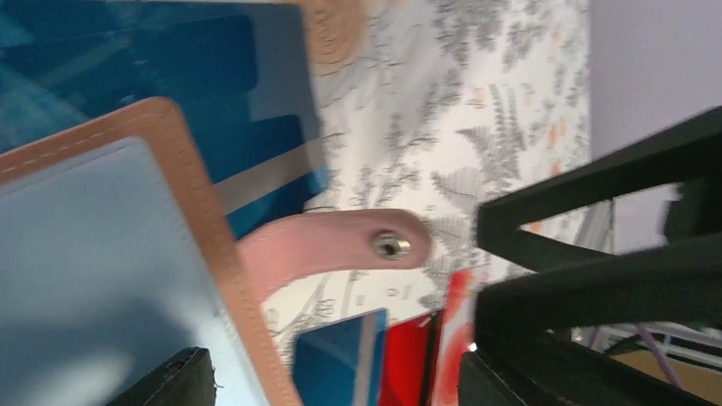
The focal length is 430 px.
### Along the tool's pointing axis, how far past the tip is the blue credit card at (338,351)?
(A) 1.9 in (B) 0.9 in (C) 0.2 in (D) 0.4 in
A

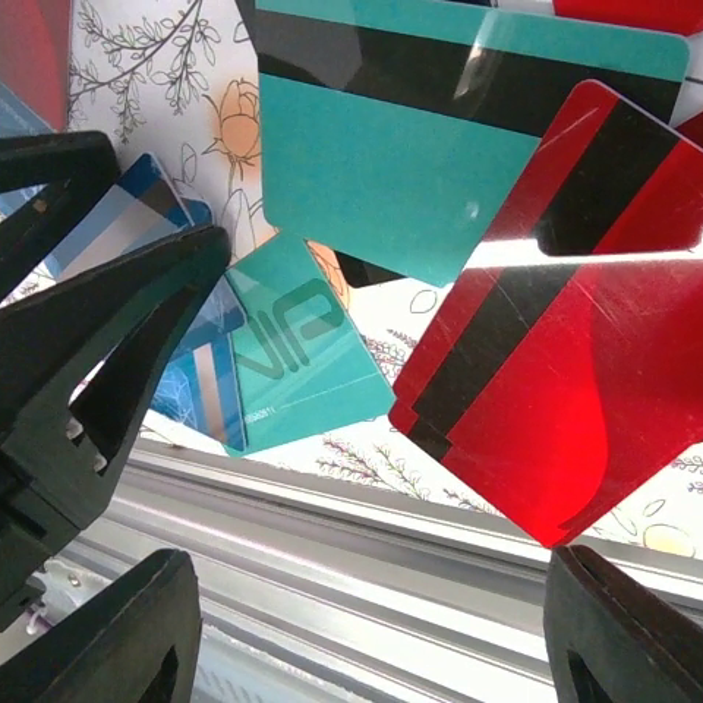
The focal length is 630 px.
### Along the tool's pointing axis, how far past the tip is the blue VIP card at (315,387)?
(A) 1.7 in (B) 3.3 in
B

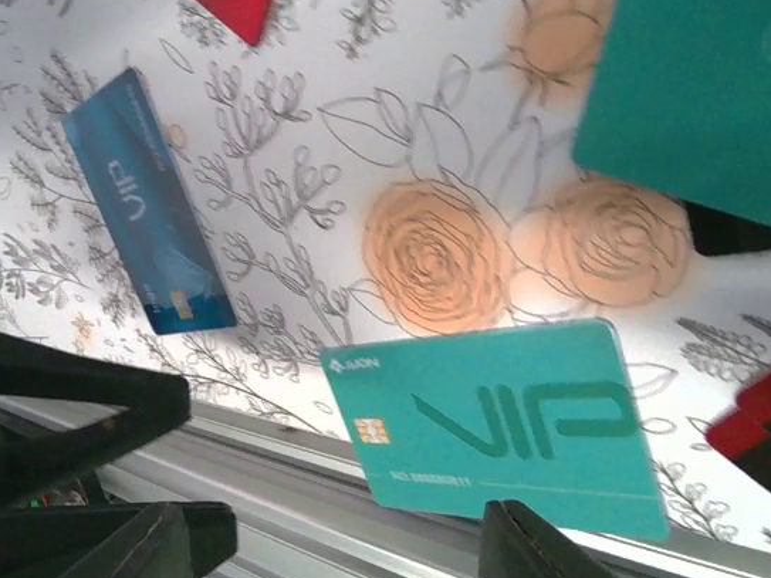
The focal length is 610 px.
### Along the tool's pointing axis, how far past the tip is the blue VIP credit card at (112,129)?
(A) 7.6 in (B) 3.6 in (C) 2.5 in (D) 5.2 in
D

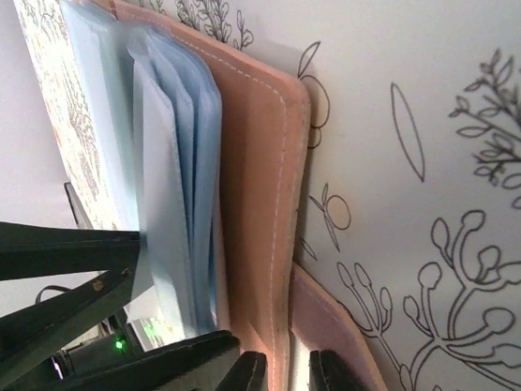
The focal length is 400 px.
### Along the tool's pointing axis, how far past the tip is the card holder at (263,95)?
0.3 in

